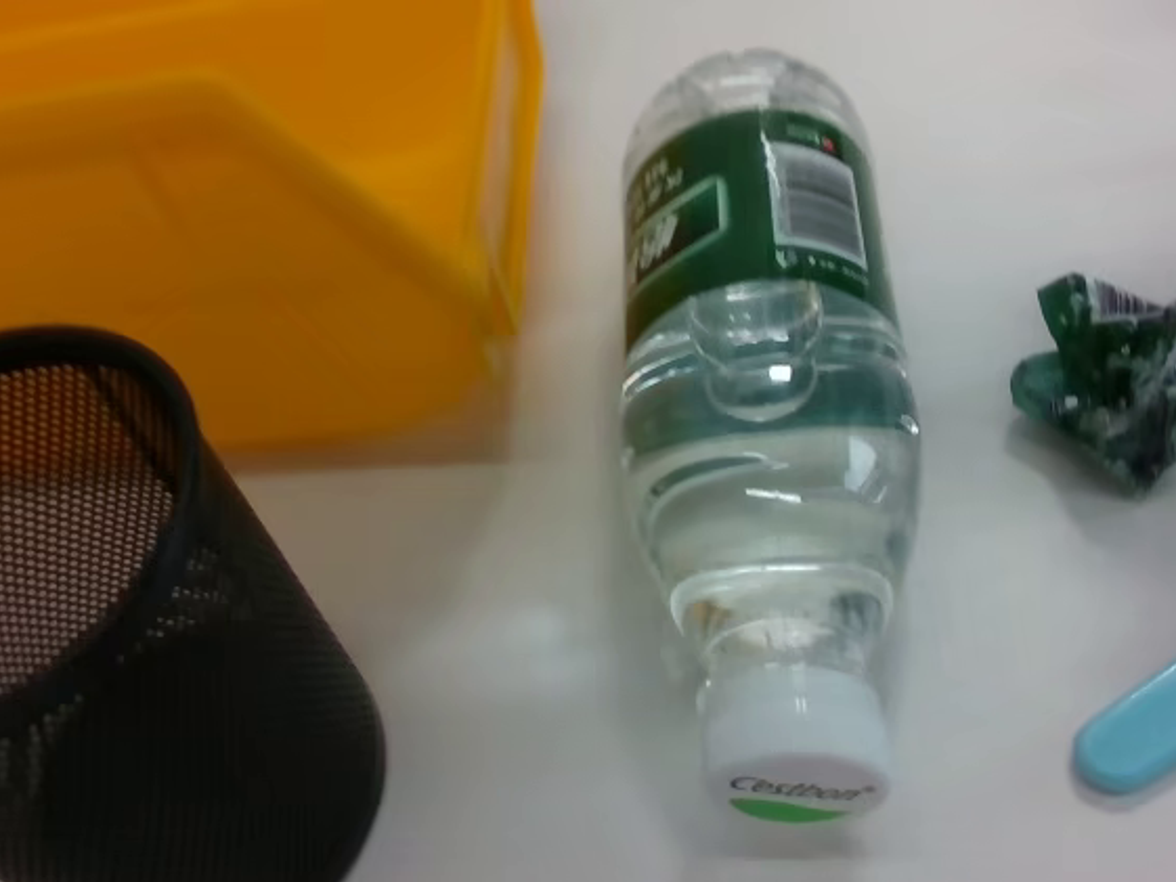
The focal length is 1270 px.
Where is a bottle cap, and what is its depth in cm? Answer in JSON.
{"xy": [793, 734], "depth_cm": 21.5}
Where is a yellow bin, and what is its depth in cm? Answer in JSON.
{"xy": [277, 189], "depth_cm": 25.6}
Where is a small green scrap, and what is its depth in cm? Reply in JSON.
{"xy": [1116, 386], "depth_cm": 27.3}
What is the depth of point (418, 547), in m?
0.314
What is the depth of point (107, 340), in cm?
22.2
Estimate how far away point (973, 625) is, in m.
0.269
